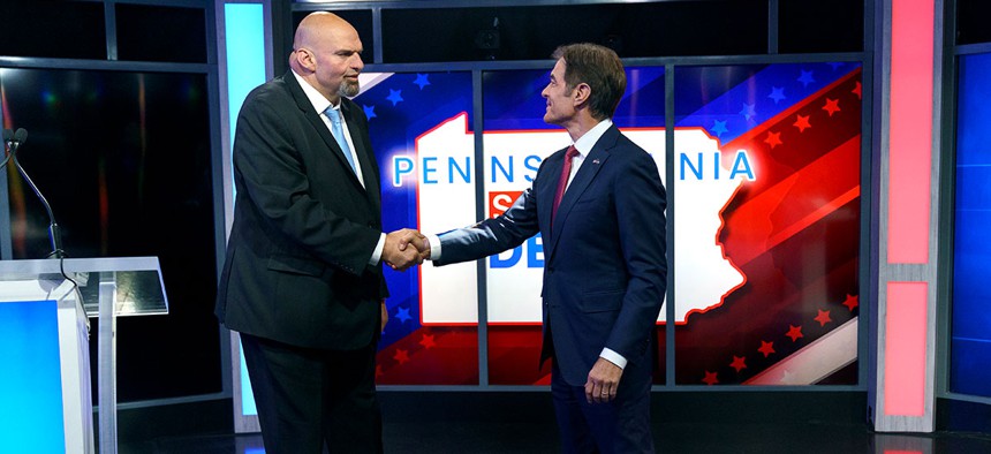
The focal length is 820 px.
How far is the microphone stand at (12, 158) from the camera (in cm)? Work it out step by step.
Edge pixels: (6, 129), (50, 257)
Actual size ≈ 35.0 cm
Size in pixels = √((50 − 6)² + (257 − 129)²) = 135 px
Distance from the camera = focal length × actual size / size in pixels = 820 × 35.0 / 135 = 212.6 cm
